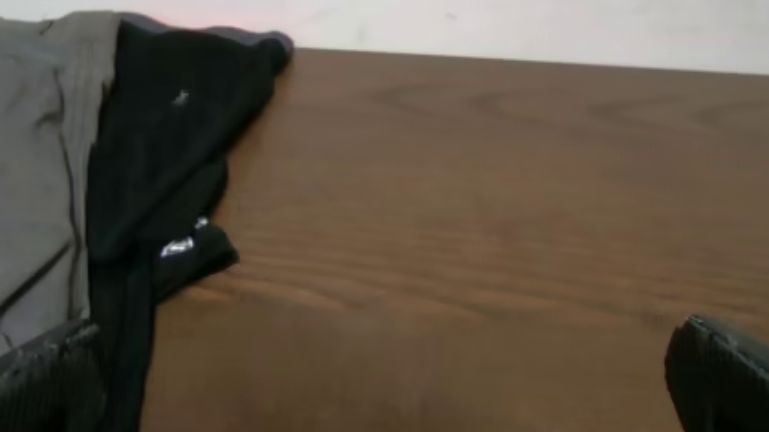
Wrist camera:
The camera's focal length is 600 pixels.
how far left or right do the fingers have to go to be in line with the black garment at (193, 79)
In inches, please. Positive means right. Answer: -6.5
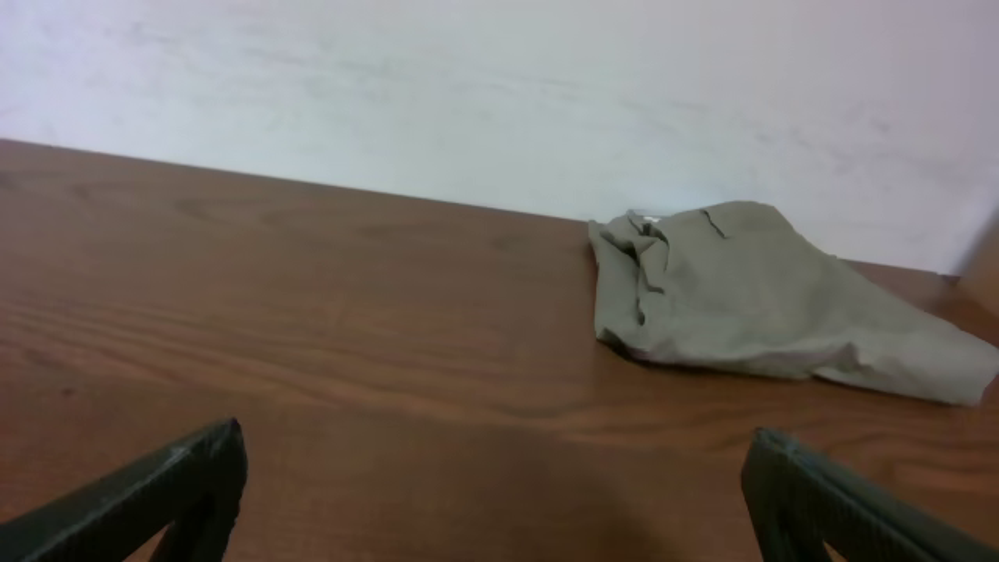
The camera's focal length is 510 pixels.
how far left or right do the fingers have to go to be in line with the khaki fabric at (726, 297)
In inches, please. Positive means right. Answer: 7.6
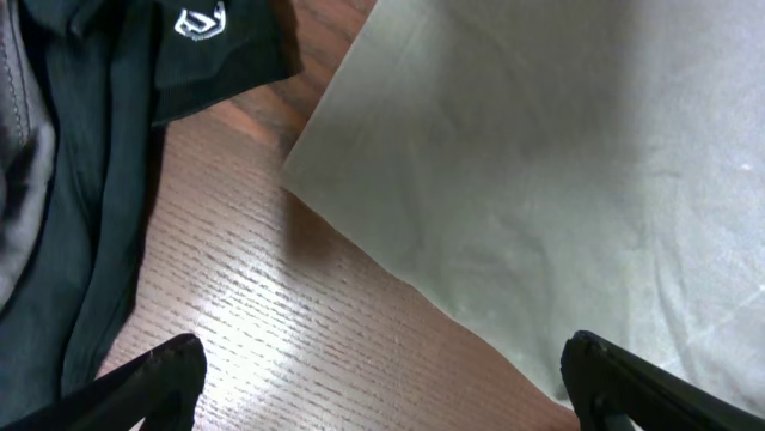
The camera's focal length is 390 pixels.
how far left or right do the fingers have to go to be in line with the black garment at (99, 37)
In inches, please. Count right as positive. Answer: -3.6
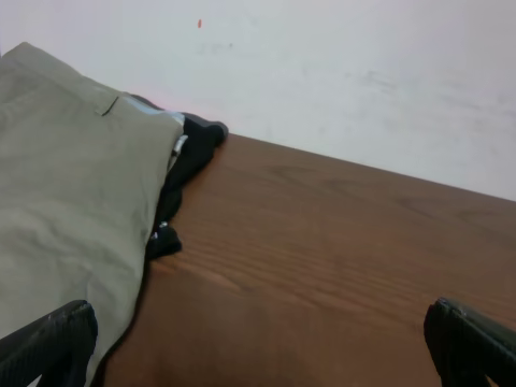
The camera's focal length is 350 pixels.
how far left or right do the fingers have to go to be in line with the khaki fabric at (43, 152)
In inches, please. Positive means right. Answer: -8.9
